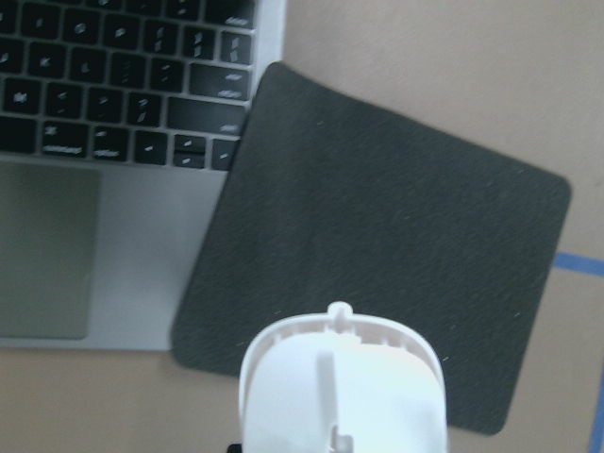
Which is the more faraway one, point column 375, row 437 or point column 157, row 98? I'd go with point column 157, row 98.
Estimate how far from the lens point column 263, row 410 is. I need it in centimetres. Its depth is about 12.7 cm.
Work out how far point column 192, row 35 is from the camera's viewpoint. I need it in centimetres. Its depth is about 23.1 cm.
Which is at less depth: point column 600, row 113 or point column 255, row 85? Point column 255, row 85, it seems.
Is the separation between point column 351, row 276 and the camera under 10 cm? no
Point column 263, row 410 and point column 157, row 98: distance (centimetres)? The distance is about 17.0 cm.
